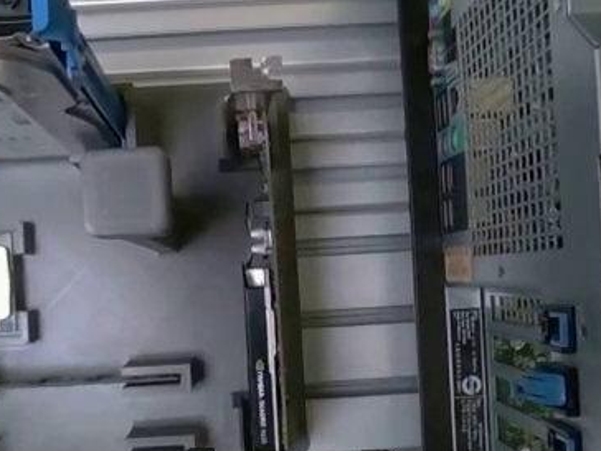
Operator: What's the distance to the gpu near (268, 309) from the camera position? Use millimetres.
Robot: 276
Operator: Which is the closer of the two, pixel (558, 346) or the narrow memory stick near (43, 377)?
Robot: pixel (558, 346)
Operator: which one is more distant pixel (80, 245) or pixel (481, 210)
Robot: pixel (80, 245)
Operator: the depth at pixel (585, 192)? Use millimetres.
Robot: 209
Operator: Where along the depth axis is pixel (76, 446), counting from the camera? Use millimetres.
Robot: 334
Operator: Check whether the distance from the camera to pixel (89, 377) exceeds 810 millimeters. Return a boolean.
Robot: false
